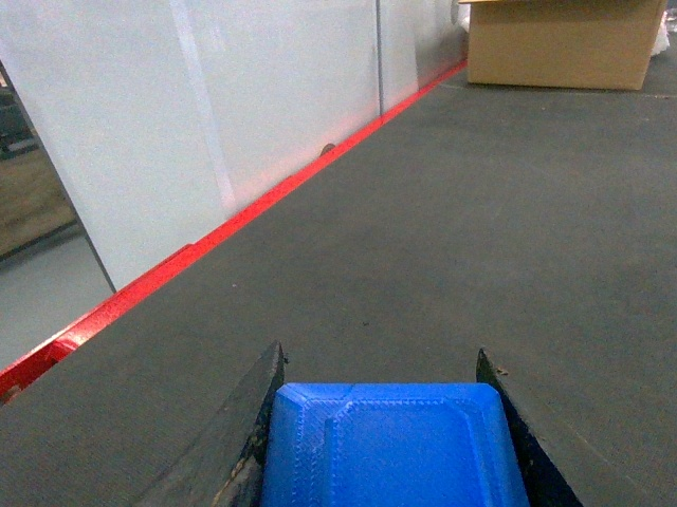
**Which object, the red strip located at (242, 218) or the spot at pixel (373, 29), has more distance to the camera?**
the spot at pixel (373, 29)

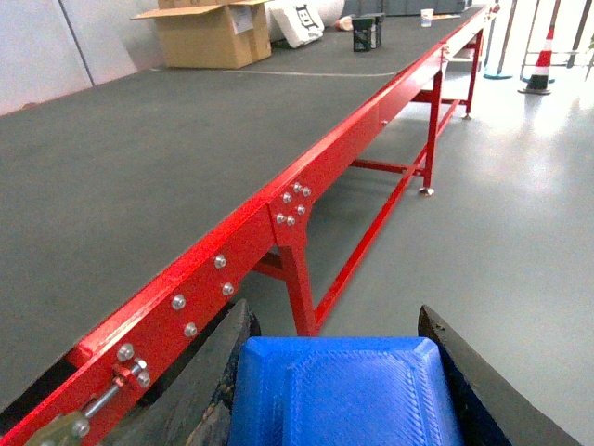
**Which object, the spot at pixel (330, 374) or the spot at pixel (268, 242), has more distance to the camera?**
the spot at pixel (268, 242)

